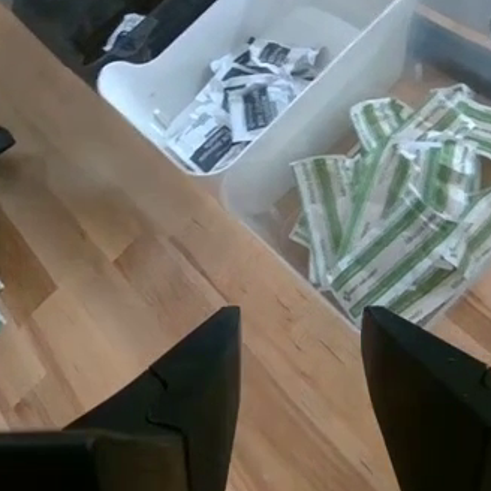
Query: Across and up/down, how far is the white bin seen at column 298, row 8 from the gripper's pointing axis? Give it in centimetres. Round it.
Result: Right: 2 cm, then up: 10 cm.
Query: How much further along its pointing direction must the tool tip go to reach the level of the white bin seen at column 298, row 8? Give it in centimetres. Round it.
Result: ~35 cm.
